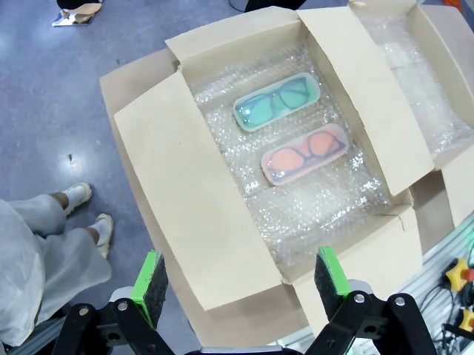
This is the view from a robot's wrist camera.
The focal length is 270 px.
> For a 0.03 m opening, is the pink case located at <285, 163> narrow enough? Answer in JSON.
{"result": false}
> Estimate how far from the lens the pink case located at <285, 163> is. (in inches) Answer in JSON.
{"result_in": 18}
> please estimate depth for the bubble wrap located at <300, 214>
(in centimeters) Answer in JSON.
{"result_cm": 46}
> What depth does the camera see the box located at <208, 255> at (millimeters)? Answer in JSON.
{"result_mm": 360}
